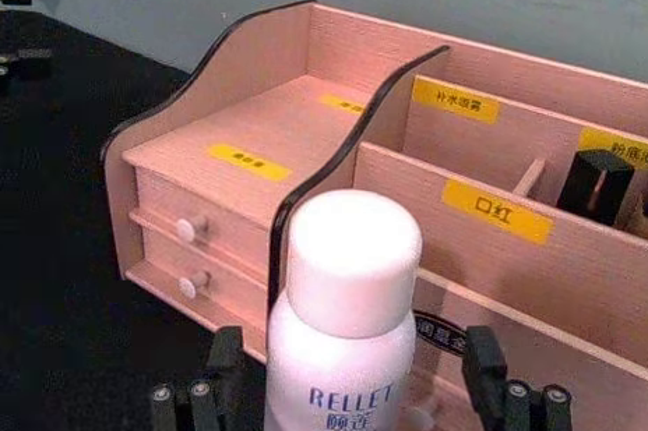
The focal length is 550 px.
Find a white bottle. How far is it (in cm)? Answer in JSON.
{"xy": [342, 328], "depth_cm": 14.0}
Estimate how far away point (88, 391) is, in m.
0.26
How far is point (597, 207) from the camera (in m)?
0.24
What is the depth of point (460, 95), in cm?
30.1
